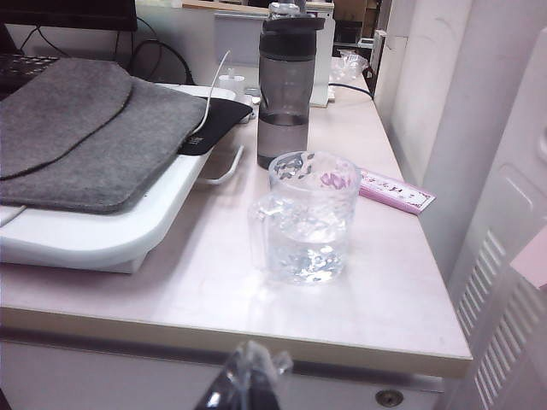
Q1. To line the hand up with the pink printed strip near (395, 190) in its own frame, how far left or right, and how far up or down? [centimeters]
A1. Move 15.0 cm right and 14.0 cm down.

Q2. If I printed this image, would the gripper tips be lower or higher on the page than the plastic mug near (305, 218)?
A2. In the image, the gripper tips appear lower than the plastic mug near (305, 218).

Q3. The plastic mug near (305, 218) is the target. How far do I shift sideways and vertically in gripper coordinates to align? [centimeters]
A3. It's 2.8 cm right and 8.6 cm down in the gripper's frame.

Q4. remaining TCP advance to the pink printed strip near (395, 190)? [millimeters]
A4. Roughly 376 mm ahead of the tips.

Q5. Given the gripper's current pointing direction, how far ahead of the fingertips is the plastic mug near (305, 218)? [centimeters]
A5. Around 21.3 cm to go.

